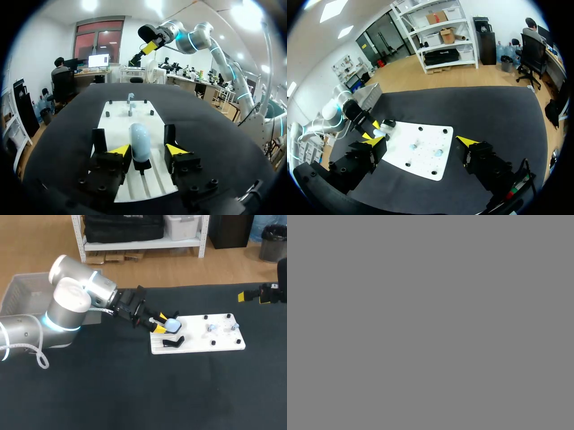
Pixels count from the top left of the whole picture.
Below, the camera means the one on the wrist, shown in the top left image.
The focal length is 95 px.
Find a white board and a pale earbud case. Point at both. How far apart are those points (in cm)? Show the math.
White board: at (117, 117), depth ≈ 23.3 cm
Pale earbud case: at (140, 140), depth ≈ 10.0 cm
Offset in the image plane ≈ 7.1 cm
Depth offset = 23.3 - 10.0 = 13.3 cm
Total distance = √(offset in the image plane² + depth offset²) = √(7.1² + 13.3²) = 15.1 cm
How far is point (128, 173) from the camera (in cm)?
10.6
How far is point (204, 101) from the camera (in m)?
0.452
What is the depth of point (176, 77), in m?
1.525
